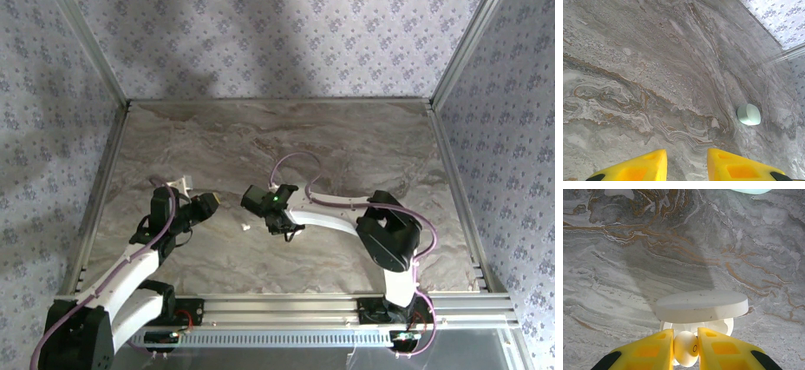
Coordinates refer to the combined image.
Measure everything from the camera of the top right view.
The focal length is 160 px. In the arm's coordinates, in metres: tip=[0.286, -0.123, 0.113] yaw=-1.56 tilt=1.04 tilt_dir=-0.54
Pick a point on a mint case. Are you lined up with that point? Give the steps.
Mint case: at (749, 114)
Going straight down, the gripper lands at: (622, 158)
Error right in the picture ≈ 0.230 m
Error up in the picture ≈ 0.082 m
Picture right, in the arm's axes = (cos(yaw), sin(yaw)) = (cos(-1.56), sin(-1.56)) = (0.011, -1.000)
Picture up, in the arm's axes = (-sin(yaw), cos(yaw)) = (1.000, 0.011)
Move = error right * picture right + error up * picture up = 0.230 * (0.011, -1.000) + 0.082 * (1.000, 0.011) = (0.085, -0.229) m
New position = tip + move = (0.286, -0.123) + (0.085, -0.229) = (0.371, -0.352) m
Distance to move = sqrt(0.085^2 + (-0.229)^2) = 0.244 m
Lined up (within 0.02 m)? 0.244 >= 0.02, so no
